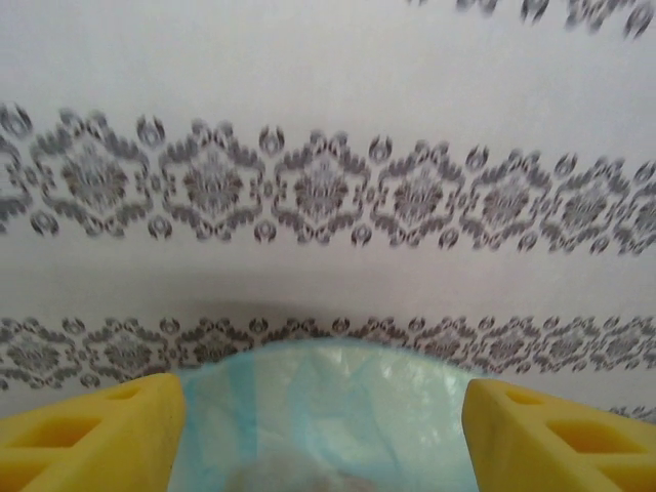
### Estimate how far from the lens pixel 340,47 is.
(A) 698mm (B) 364mm (C) 190mm
(C)

### Looking at this photo, is pixel 409,57 or pixel 223,403 farther from where the picture was taken?
(A) pixel 223,403 (B) pixel 409,57
(B)

### How far off is pixel 209,252 from whoever took this picture?
(A) 244mm (B) 65mm (C) 471mm (D) 126mm
(A)

### I want to know how far pixel 227,432 is from the camera.
(A) 80mm (B) 37mm (C) 176mm
(C)

### Less than 100mm between the lens and pixel 440,193?
(A) No (B) Yes
(A)

### Camera distance of pixel 62,109?
(A) 309mm (B) 186mm (C) 112mm
(B)

### How far apart, point to point, are pixel 340,47 and pixel 440,193?
(A) 210mm (B) 103mm
(B)

